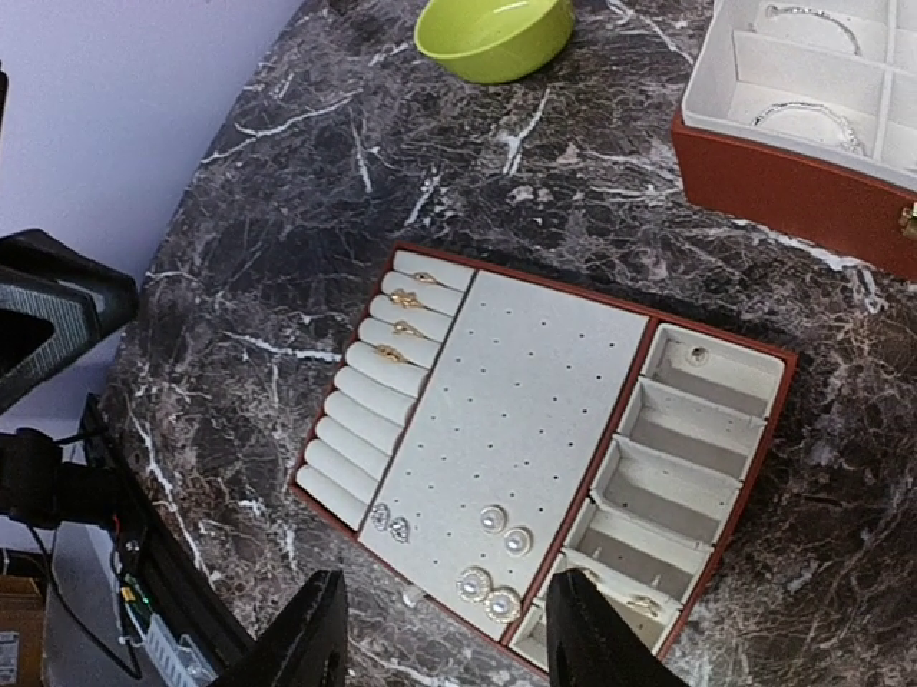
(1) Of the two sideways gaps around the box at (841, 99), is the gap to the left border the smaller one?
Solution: No.
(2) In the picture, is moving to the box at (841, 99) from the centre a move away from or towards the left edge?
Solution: Away from.
